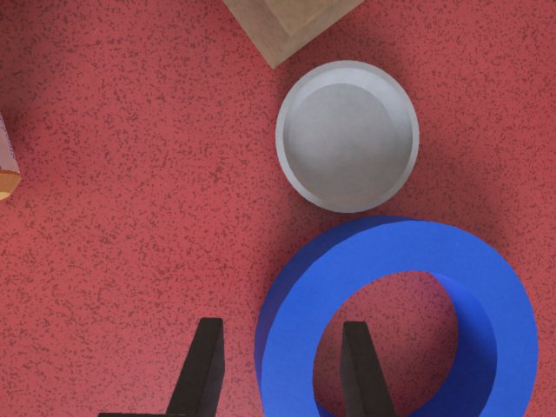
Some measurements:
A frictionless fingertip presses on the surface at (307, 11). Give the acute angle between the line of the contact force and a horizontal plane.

~89 deg.

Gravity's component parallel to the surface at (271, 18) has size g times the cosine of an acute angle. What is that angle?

~1 deg.

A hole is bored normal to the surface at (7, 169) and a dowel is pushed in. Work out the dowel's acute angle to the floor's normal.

~86 deg.

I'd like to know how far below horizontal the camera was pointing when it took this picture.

~79 deg.

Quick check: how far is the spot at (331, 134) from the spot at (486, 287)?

~3.4 inches.

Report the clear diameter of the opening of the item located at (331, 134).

~2.1 inches.

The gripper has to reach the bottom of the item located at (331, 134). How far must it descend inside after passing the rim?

~0.3 inches.

